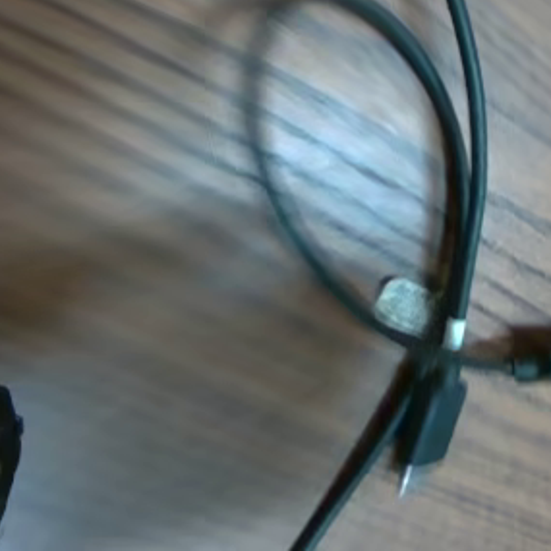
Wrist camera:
Prompt: Can u tell how long the small plug near (437, 397) is
Tell me briefly.
Response: It comes to about 0.031 m.

